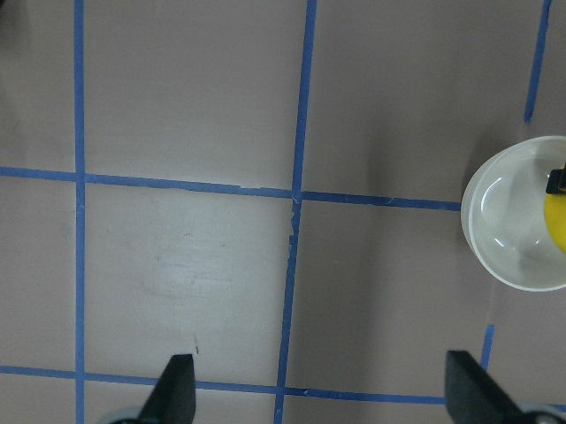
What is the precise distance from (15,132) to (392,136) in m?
0.406

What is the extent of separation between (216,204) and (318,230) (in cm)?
11.8

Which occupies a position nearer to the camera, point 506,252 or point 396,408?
point 506,252

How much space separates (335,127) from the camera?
1.446 ft

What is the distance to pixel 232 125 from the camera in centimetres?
44.0

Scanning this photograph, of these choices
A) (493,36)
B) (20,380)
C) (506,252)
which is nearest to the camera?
(493,36)

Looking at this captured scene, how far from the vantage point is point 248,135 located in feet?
1.449

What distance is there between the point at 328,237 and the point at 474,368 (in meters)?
0.333

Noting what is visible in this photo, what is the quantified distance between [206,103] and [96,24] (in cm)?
13.7

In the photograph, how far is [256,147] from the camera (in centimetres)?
44.4

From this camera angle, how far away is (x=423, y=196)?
454 millimetres

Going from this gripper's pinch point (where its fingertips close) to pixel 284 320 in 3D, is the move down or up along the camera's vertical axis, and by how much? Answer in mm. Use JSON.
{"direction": "down", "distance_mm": 66}

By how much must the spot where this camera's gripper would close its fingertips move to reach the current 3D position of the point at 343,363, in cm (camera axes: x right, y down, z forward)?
(5.6, 12.0, 32.5)

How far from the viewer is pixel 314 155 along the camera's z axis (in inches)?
17.53

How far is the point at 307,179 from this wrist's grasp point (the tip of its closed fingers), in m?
0.305

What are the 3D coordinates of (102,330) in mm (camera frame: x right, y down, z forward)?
(-213, 136, 477)

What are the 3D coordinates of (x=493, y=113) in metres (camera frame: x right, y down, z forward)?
(0.224, -0.108, 0.440)

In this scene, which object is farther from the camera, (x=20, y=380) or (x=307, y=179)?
(x=20, y=380)

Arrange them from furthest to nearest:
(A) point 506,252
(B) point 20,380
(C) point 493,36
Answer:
(B) point 20,380 → (A) point 506,252 → (C) point 493,36

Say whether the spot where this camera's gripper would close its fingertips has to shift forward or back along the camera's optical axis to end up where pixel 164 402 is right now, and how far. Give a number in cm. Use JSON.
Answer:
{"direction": "back", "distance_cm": 4.6}

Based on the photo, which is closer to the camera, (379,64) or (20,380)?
(379,64)

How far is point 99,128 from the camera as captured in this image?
1.442 feet

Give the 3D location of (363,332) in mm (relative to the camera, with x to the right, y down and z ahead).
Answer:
(92, 139, 479)

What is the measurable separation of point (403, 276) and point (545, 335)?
0.186 metres

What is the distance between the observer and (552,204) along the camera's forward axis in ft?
1.228

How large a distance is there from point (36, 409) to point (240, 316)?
10.87 inches

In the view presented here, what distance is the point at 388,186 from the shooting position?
452mm
